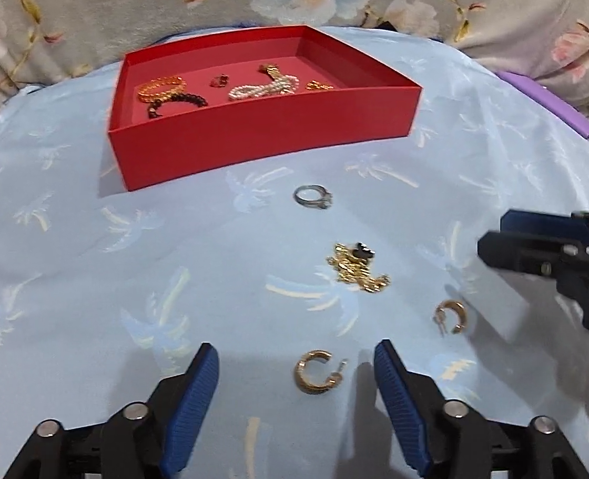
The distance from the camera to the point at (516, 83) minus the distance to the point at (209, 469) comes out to 0.415 m.
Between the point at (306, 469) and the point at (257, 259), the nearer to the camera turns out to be the point at (306, 469).
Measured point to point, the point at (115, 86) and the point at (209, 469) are 0.278 m apart.
